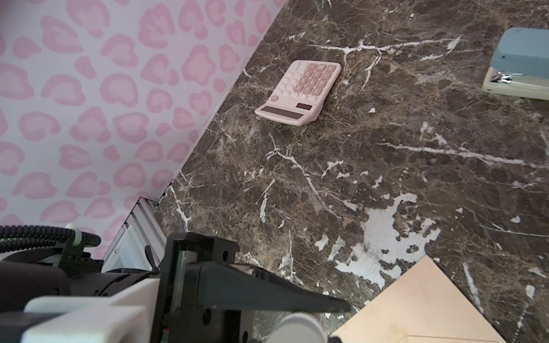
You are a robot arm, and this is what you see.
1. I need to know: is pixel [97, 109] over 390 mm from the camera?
yes
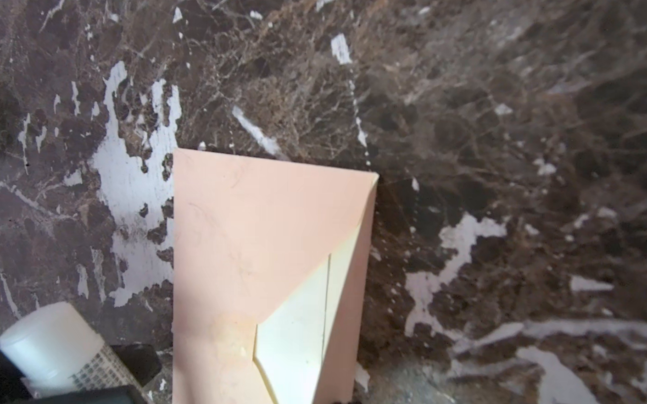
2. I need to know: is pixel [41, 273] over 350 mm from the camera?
no
